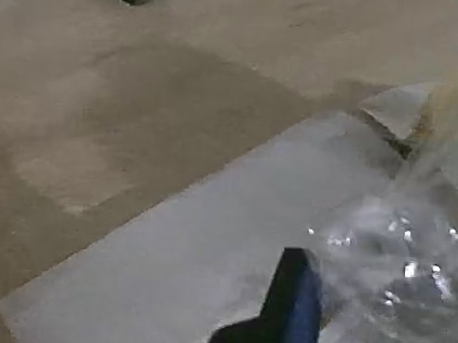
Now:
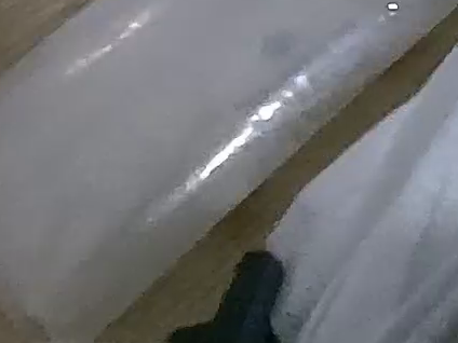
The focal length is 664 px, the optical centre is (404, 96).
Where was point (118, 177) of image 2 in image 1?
out of view
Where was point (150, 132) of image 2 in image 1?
[172, 319]
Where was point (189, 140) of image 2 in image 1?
[196, 327]
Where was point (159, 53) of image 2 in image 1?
[179, 270]
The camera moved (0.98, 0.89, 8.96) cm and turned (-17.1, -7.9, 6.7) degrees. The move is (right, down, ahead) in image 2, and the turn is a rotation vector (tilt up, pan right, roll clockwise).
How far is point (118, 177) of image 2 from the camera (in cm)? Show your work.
Match in image 1: out of view, so can't triangulate
Estimated depth ≈ 11.8 cm
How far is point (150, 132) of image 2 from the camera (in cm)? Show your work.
Match in image 1: (172, 319)
Lens distortion: too large to triangulate
Estimated depth ≈ 12.3 cm
